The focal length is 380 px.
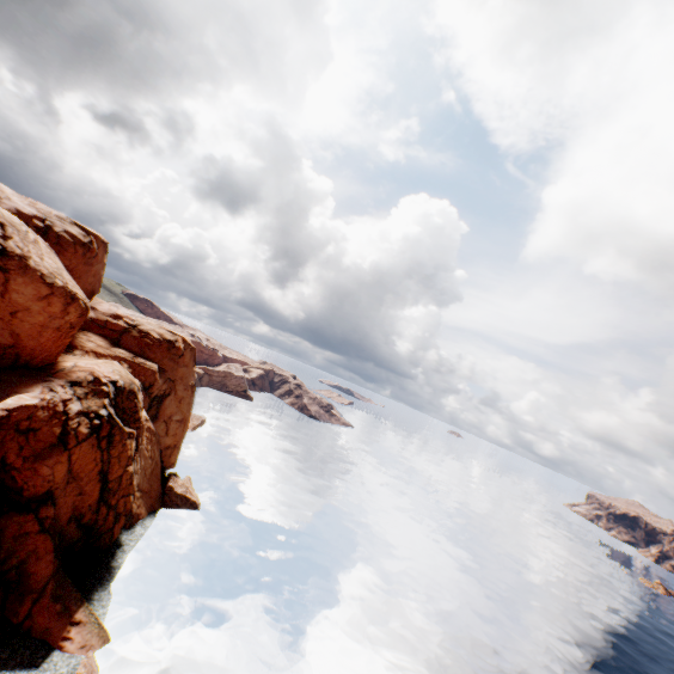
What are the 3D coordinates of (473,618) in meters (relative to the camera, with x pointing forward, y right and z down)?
(52.82, 18.30, 38.01)

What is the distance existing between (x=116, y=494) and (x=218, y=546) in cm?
1467

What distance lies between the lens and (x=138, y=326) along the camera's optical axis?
5250 cm

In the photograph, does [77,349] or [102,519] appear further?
[77,349]

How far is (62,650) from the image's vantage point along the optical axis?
24842mm

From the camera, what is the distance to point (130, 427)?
3680 cm

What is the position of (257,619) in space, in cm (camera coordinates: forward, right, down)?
(3582, -755, 2657)

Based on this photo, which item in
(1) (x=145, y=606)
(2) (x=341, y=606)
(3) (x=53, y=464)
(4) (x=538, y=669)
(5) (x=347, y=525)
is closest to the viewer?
(3) (x=53, y=464)

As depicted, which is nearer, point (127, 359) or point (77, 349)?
point (77, 349)

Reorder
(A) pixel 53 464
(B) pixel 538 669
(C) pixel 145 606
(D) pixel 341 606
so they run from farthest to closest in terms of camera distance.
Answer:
(B) pixel 538 669, (D) pixel 341 606, (C) pixel 145 606, (A) pixel 53 464

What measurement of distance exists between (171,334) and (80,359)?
18.7 m

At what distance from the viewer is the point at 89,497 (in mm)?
32283

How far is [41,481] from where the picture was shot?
27222mm

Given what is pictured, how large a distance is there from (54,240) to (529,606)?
8465cm

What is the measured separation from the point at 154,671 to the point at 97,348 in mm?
33778

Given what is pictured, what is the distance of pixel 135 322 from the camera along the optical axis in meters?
52.9

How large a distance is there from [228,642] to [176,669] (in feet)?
17.2

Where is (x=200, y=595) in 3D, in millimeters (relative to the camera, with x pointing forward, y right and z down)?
(35617, -12953, 24367)

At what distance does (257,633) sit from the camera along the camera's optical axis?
34182 millimetres

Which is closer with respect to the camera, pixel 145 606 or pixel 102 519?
pixel 145 606

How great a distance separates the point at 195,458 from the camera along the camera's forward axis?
65.6 metres

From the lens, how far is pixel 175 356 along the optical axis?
5554 centimetres

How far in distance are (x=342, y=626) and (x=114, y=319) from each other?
45534 millimetres
